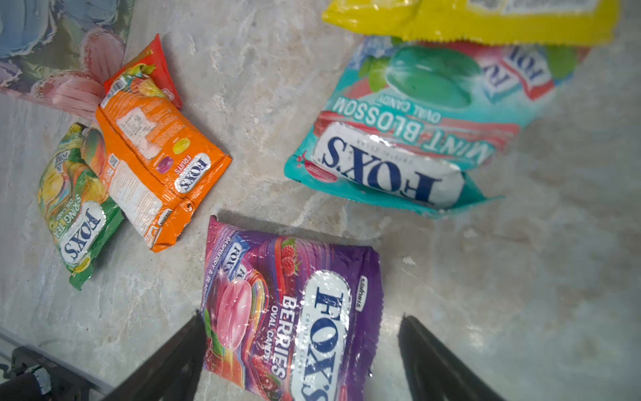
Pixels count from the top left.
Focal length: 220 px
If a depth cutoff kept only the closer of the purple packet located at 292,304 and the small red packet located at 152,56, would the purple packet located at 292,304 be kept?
yes

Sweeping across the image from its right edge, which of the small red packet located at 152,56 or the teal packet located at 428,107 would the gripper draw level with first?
the teal packet

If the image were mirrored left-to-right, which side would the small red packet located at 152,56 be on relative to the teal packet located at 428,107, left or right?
right

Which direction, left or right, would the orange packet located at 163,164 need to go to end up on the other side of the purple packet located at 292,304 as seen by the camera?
right

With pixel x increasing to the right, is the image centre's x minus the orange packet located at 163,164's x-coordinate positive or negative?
positive

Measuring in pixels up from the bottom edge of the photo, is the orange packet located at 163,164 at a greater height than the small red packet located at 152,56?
no

